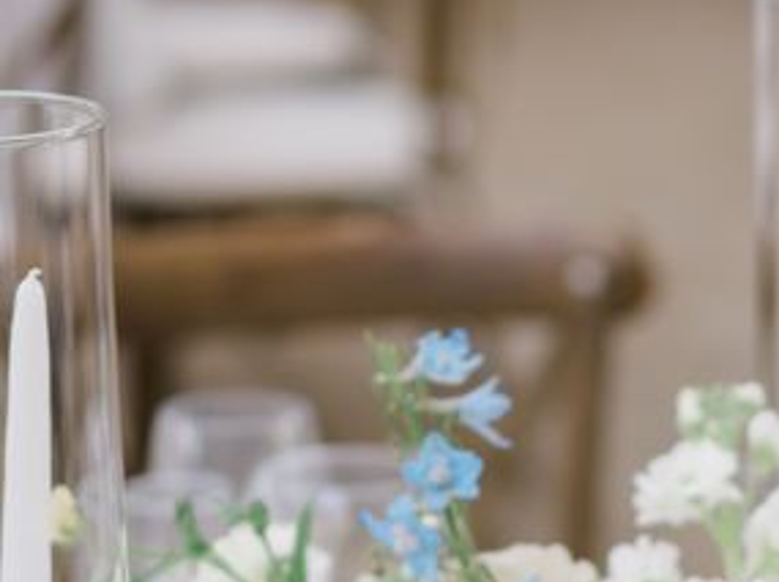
> Say which is nearer to the lens: the white chair cushion @ (274, 148) or the wooden cross-back chair @ (400, 301).
The wooden cross-back chair.
> What's the z-distance of the point at (200, 97) from the camera?
16.0 ft.
> What depth does the camera see the point at (722, 274) at?
20.4 ft.
> How far is the water glass @ (228, 433) from where the picture was taken?
8.6 ft.
> For this image, determine the depth of the point at (660, 572).
6.6 ft.
> distance camera the point at (326, 39)
16.6 ft.
